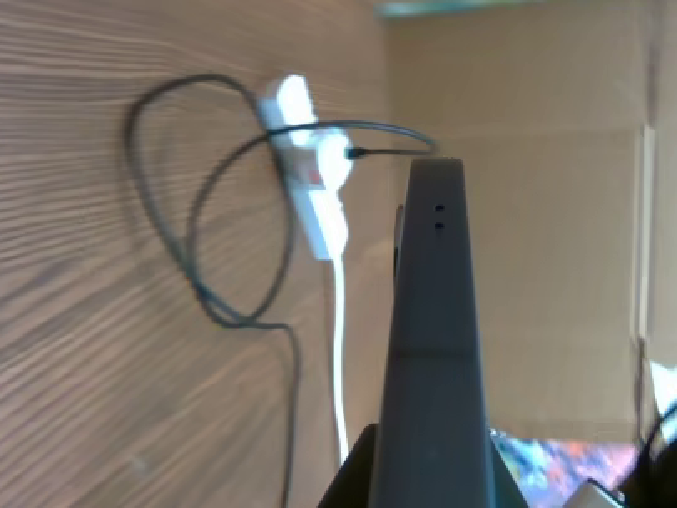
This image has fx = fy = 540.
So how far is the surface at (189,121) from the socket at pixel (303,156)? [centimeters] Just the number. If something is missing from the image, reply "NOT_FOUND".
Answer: 13.8
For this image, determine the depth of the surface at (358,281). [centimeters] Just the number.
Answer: 77.9
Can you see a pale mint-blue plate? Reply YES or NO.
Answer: NO
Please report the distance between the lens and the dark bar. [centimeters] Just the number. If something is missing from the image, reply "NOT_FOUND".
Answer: 8.1
